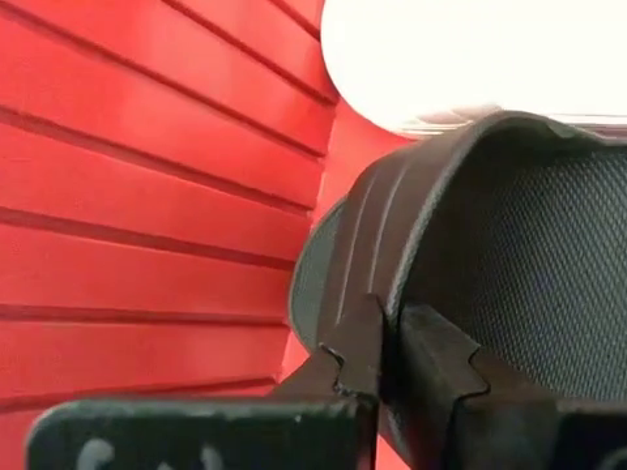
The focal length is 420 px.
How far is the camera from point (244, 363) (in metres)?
0.219

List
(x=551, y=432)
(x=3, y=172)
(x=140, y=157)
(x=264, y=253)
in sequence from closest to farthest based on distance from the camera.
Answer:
1. (x=551, y=432)
2. (x=3, y=172)
3. (x=140, y=157)
4. (x=264, y=253)

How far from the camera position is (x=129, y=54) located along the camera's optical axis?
0.547ft

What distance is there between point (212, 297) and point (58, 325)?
0.203 ft

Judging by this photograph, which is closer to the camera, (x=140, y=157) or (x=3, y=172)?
(x=3, y=172)

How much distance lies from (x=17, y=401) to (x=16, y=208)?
6.7 cm

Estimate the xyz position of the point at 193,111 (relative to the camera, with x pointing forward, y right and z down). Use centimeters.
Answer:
(18.7, -5.1, -5.3)

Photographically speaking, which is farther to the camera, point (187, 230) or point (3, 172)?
point (187, 230)

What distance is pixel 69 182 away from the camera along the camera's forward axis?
0.158 metres

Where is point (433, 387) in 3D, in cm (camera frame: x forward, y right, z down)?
(6.7, 1.9, 2.5)

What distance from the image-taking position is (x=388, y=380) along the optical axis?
0.300 ft

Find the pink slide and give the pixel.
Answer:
[541,59]

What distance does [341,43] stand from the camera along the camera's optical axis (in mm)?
227

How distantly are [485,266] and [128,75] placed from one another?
154 millimetres

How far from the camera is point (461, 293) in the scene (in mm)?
154

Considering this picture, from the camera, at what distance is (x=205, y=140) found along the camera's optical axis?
19.2 cm

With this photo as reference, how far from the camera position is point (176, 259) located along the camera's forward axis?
188 mm
